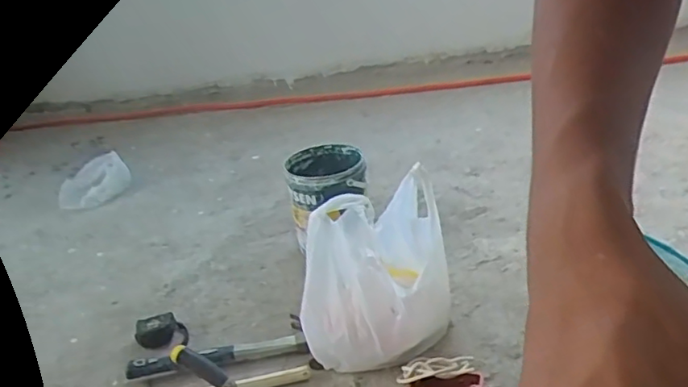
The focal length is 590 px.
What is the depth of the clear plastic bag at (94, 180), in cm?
169.1
